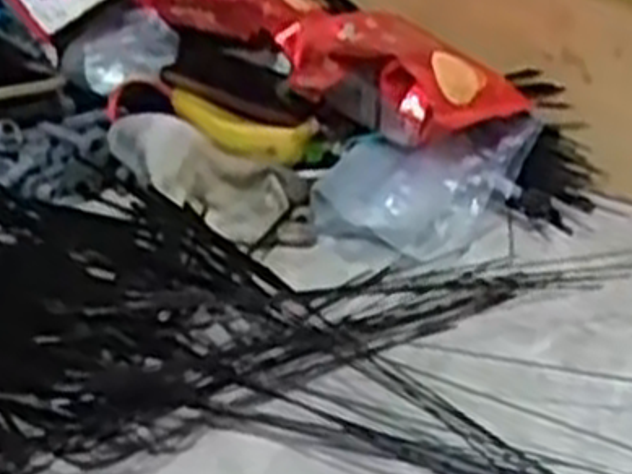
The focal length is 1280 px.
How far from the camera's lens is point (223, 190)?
2.967 ft

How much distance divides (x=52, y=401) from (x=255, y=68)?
41.4cm

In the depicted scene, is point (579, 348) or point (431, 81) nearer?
point (579, 348)

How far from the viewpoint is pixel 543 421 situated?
2.194ft

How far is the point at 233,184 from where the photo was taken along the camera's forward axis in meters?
0.904

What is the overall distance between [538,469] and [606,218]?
304 millimetres

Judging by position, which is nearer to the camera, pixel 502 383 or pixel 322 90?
pixel 502 383

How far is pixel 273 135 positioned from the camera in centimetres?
91.0

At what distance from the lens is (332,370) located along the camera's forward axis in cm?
68.7

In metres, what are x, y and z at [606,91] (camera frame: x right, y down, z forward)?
(0.206, -0.104, 0.895)

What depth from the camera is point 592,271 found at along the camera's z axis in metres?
0.820

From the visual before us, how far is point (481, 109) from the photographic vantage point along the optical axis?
0.897m

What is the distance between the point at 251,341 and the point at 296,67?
27.0 centimetres

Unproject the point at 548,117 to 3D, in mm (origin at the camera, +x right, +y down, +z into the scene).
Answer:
(172, -89, 938)

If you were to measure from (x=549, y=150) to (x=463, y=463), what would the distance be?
343 millimetres

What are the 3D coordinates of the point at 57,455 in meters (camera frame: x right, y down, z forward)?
(-0.126, 0.108, 0.656)

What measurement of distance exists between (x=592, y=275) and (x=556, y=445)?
19.4 centimetres

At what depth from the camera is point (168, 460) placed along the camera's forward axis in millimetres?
666

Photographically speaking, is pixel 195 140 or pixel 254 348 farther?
pixel 195 140

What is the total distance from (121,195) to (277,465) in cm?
29.4

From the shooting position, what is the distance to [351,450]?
0.651m
